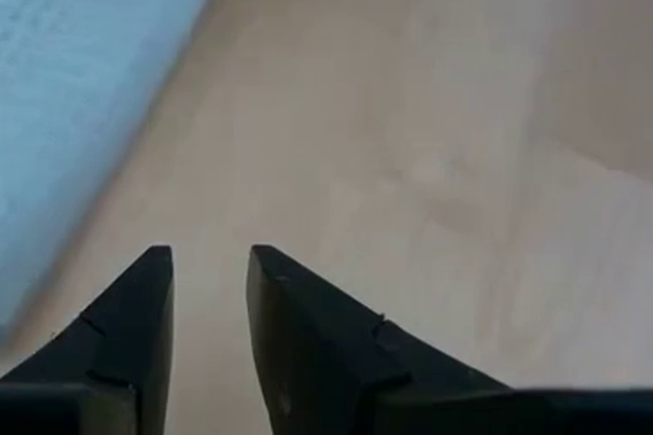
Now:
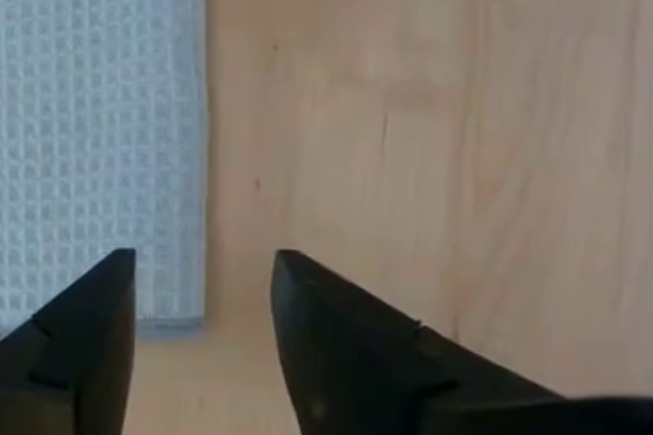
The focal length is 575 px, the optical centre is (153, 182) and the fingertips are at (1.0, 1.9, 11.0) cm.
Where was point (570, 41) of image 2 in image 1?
[618, 215]
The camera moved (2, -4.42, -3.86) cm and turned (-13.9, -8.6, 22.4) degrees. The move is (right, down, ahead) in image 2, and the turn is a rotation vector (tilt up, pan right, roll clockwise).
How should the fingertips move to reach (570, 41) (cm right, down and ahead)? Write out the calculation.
Same point in image 1: (618, 215)
Lens distortion: small
Without the rotation = (618, 215) rotated by (13.9, 8.6, -22.4) degrees = (758, -170)
Disparity in y = -170 − 41 = -211 px
Pixels from centre = -170 − 182 = -352 px
Depth = (focal length × move down − pixels from centre × move ahead) / disparity = (575 × (-4.42) − (-352) × (-3.86)) / (-211) = (-2541.5 − 1358.72) / (-211) = -3900.22 / (-211) = 18.5 cm
Right of the camera ≈ 13.6 cm
Down from the camera ≈ -4.6 cm
Offset = (right, down, depth) − fingertips = (13.6, -4.6, 18.5) − (1.0, 1.9, 11.0) = (12.6, -6.5, 7.5) cm
Would the fingertips close on that exact spot? no
